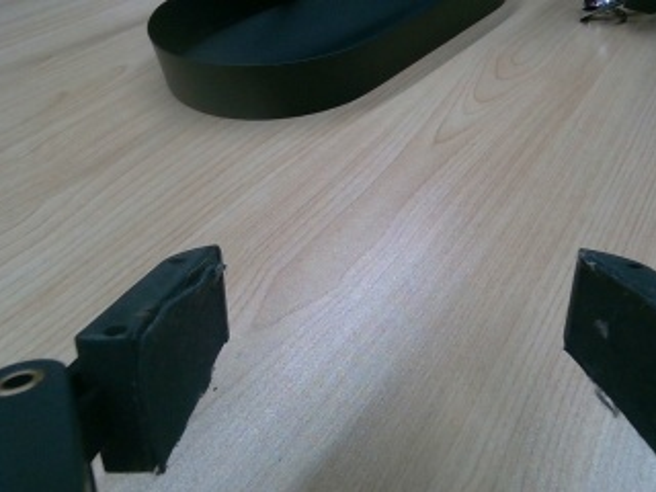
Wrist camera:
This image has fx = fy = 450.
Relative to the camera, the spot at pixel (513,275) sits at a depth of 15.9 cm.
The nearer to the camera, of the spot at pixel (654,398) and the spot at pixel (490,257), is the spot at pixel (654,398).
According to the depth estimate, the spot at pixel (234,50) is 30.5 cm from the camera.
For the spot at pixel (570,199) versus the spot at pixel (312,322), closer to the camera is the spot at pixel (312,322).
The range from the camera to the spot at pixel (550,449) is 11.8 cm.
